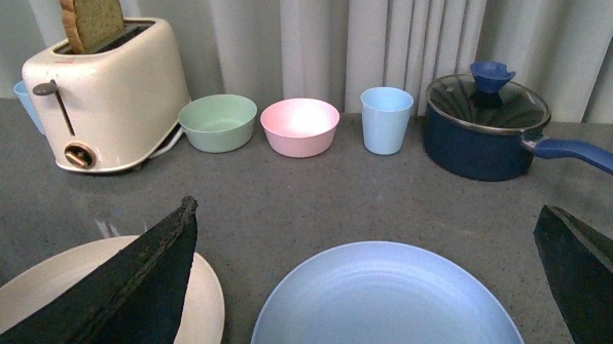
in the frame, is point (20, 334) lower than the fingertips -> Yes.
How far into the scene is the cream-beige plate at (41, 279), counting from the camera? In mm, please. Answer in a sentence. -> It's about 384 mm away.
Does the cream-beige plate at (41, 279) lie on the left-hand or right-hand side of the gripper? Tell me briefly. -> Hmm, left.
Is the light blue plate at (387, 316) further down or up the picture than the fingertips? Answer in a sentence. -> In the picture, the light blue plate at (387, 316) appears further down.
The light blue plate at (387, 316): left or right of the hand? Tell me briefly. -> Right for the light blue plate at (387, 316).
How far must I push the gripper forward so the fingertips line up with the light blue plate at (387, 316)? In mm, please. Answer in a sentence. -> I'd say 160 mm.
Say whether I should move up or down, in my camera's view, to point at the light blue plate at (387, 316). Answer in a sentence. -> I'd say down.
